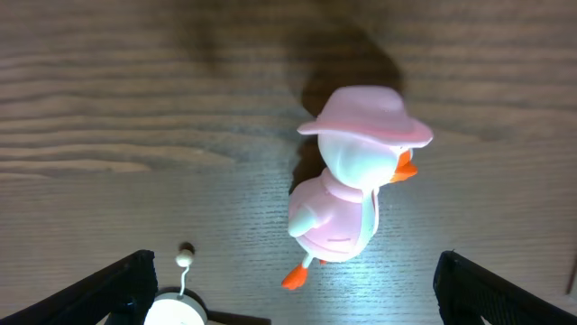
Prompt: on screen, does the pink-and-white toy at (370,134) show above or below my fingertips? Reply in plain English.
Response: In the 2D image, the pink-and-white toy at (370,134) is above the fingertips.

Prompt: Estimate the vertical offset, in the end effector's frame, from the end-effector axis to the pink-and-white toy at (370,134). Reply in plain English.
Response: The up/down move of the end effector in its own frame that lines it up with the pink-and-white toy at (370,134) is 2.7 cm up.

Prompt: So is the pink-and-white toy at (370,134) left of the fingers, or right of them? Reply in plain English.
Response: Compared with the jaws, the pink-and-white toy at (370,134) is off to the right.

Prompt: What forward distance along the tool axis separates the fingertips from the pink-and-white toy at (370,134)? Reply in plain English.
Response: In the pointing direction, the distance still to close between the jaws and the pink-and-white toy at (370,134) is 5.1 cm.

